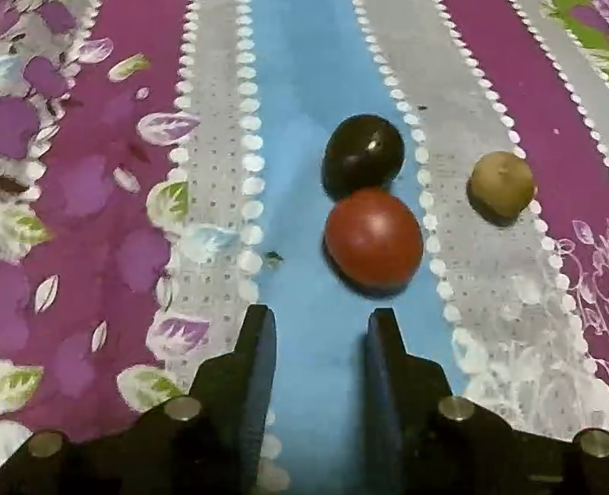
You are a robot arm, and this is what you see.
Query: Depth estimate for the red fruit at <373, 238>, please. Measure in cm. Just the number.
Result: 12.9
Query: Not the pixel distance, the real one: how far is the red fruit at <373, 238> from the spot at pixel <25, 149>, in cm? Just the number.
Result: 11.0
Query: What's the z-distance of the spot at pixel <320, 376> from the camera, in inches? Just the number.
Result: 4.8
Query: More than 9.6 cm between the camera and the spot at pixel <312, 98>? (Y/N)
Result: Y.
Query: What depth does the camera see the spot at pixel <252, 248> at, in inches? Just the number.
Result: 5.3
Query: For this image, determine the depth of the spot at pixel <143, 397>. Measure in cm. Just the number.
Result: 10.7
